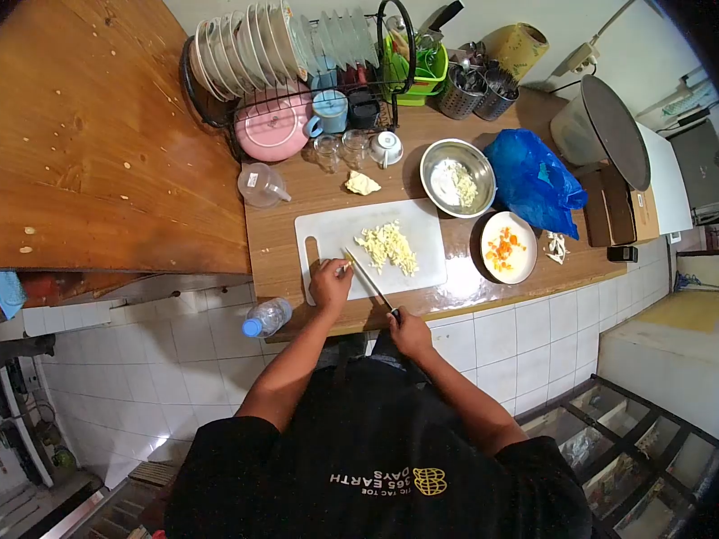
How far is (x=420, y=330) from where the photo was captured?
1.920 ft

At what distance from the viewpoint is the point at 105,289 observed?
340 millimetres

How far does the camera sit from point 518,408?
141.3 centimetres

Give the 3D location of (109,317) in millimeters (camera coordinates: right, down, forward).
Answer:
(-1542, 279, 1163)

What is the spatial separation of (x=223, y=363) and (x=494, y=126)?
1679 millimetres

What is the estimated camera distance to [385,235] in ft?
2.24

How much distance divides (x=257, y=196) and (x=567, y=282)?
0.97 metres

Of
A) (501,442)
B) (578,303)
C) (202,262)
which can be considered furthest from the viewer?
(578,303)

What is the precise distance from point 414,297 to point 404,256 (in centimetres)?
11.2

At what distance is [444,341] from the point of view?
55.58 inches

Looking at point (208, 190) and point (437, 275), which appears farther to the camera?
point (437, 275)

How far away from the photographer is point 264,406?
1.187ft

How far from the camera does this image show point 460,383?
46.5cm

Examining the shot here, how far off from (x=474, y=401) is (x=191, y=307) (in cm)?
143.3

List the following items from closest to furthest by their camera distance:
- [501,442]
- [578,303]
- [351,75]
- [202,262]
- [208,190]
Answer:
1. [501,442]
2. [202,262]
3. [208,190]
4. [351,75]
5. [578,303]

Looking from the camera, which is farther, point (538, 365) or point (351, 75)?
point (538, 365)

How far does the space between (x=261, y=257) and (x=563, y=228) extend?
31.22 inches

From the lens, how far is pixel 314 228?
2.237 ft

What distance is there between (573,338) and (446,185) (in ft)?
5.30

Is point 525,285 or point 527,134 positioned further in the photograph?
point 525,285

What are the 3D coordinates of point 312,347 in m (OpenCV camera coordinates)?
(-0.089, 0.150, 0.510)

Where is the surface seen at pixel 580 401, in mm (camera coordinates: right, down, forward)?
(1607, 894, 1311)

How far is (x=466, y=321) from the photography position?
1428mm
